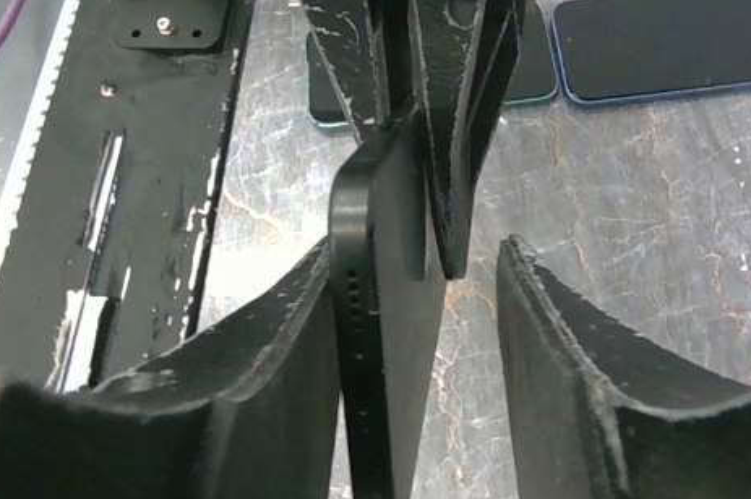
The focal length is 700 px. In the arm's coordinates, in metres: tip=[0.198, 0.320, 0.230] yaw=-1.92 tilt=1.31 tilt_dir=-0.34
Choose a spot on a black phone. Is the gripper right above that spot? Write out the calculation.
Black phone: pixel (693, 41)
Going straight down, the gripper lands at: (422, 248)
Gap right in the picture ≈ 0.145 m
Gap up in the picture ≈ 0.192 m
Picture right, in the arm's axes = (cos(yaw), sin(yaw)) = (cos(-1.92), sin(-1.92)) = (-0.342, -0.940)
Picture up, in the arm's axes = (-sin(yaw), cos(yaw)) = (0.940, -0.342)
Move = gap right * picture right + gap up * picture up = 0.145 * (-0.342, -0.940) + 0.192 * (0.940, -0.342) = (0.131, -0.202) m
New position = tip + move = (0.198, 0.320) + (0.131, -0.202) = (0.329, 0.118) m
Length of the move = sqrt(0.131^2 + (-0.202)^2) = 0.241 m
Lined up (within 0.02 m)? 0.241 >= 0.02, so no
